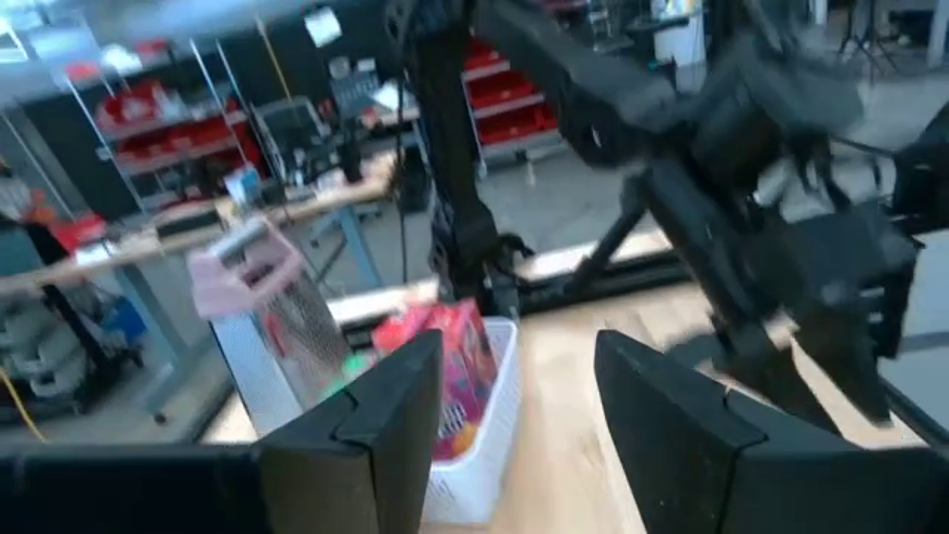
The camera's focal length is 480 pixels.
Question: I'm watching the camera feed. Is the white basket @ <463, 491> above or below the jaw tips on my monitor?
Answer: Below.

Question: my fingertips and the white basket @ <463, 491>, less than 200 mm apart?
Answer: No.

